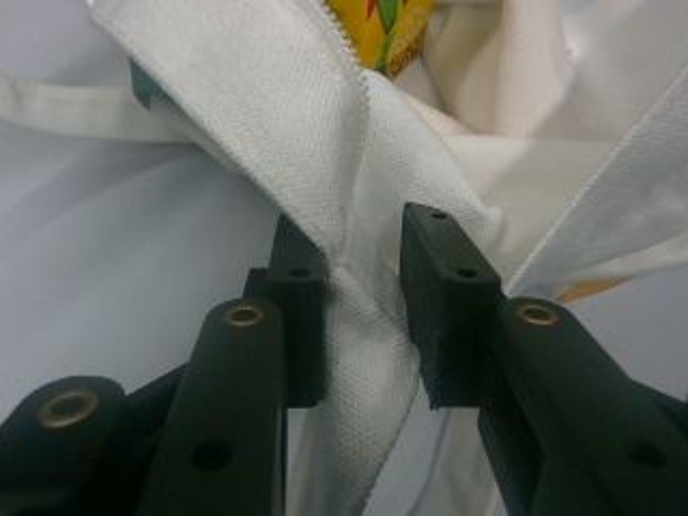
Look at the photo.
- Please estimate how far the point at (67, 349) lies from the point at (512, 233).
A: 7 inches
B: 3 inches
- A: 7 inches
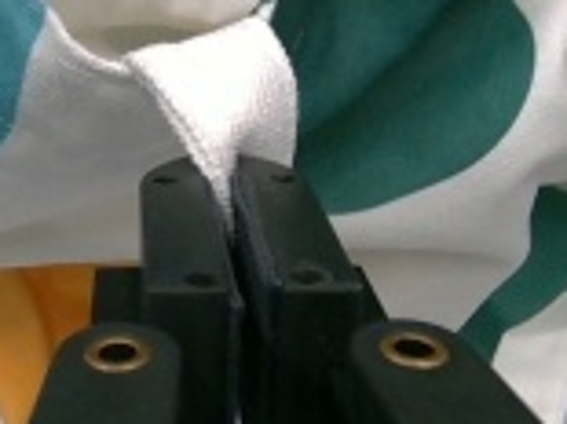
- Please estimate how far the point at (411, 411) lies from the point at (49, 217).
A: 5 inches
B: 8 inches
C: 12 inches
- A: 5 inches
